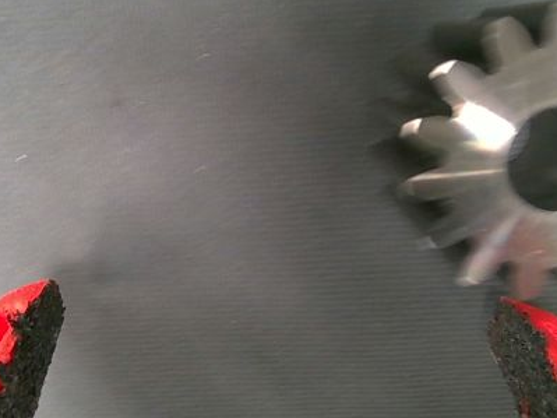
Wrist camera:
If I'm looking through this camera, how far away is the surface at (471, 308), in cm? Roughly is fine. 11cm or so.
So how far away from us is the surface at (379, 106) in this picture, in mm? Depth: 96mm.
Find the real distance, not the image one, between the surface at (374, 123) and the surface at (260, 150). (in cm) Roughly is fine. 2cm
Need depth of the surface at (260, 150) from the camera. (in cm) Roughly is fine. I'd say 10cm.
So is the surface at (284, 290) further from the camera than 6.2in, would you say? no
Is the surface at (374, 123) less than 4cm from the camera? no
